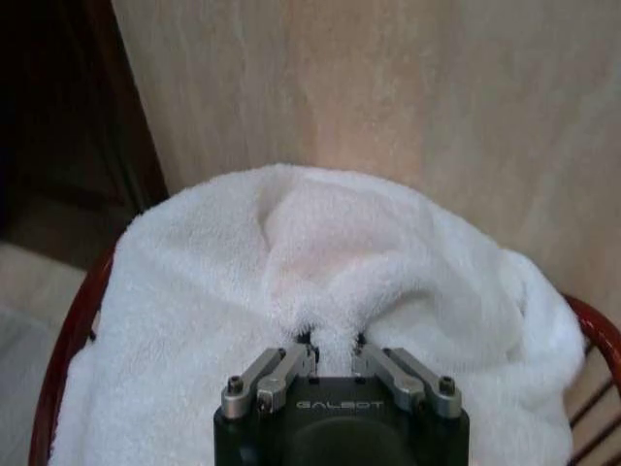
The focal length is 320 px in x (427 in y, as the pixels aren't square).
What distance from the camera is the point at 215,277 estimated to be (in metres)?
0.21

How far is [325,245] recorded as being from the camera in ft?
0.69

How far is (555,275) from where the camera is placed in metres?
0.25

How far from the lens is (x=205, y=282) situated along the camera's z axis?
0.684ft

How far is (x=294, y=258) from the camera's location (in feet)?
0.69

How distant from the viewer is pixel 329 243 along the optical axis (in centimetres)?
21.1
